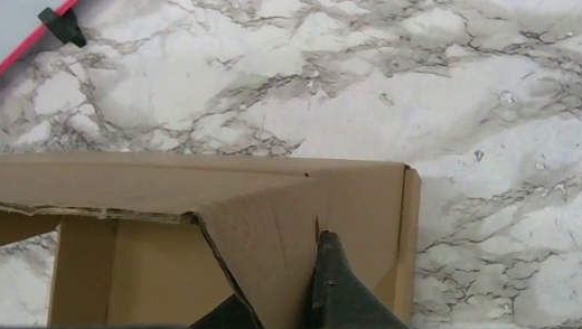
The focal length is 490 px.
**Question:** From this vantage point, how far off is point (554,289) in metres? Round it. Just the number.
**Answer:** 0.30

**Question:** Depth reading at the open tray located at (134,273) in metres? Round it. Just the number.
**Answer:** 0.39

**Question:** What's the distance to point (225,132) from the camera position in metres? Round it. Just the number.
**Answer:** 0.41

